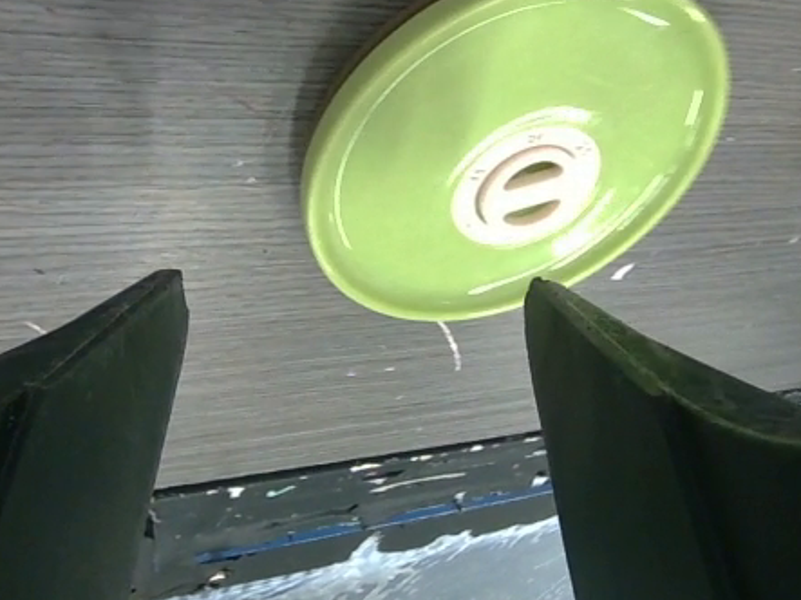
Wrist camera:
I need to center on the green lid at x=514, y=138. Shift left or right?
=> I'd say right.
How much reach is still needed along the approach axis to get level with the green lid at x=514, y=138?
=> Approx. 1.8 in.
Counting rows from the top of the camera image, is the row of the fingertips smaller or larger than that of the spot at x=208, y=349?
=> The row number is smaller for the fingertips.
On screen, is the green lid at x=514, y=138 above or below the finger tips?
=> The green lid at x=514, y=138 appears above the finger tips in the frame.
